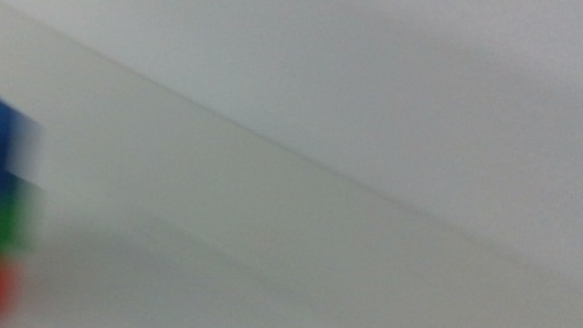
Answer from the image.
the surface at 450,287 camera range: 0.58 meters
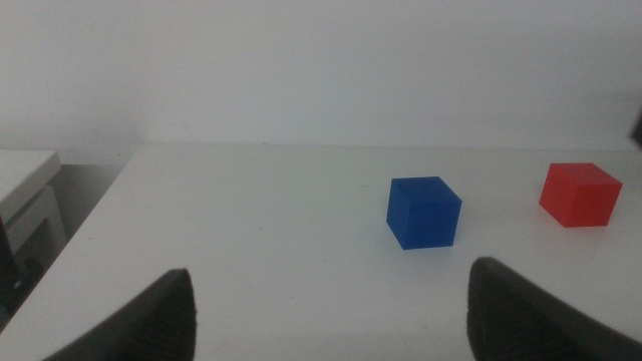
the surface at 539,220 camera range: 0.51 meters
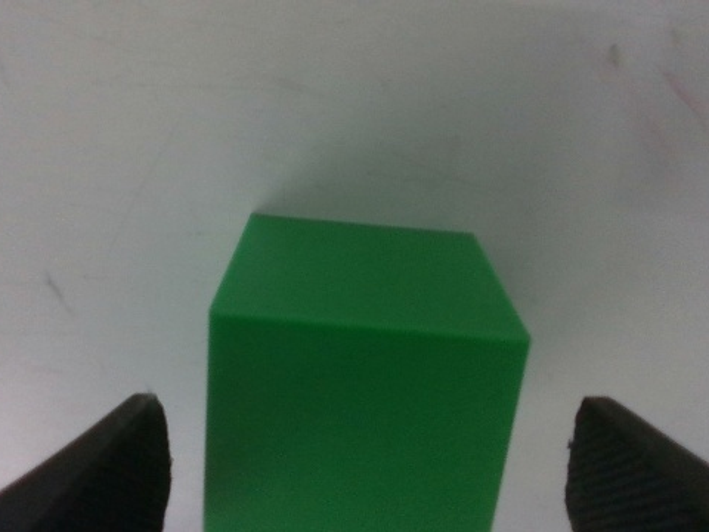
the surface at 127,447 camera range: 0.10 meters
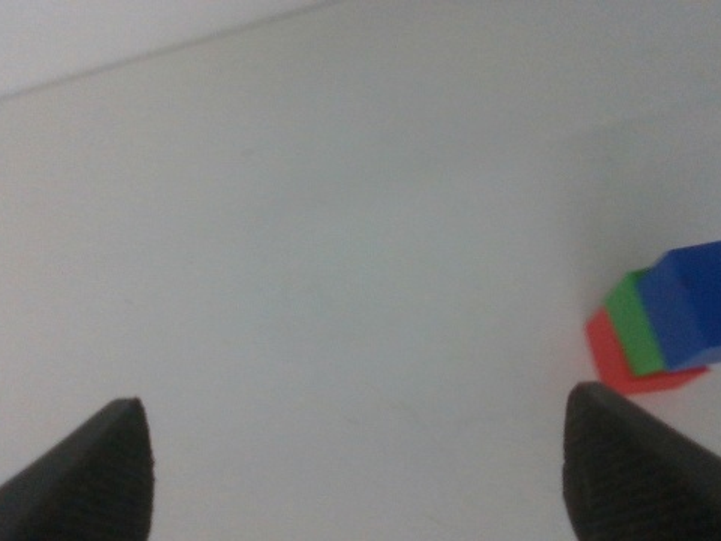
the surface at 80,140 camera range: 0.57 meters
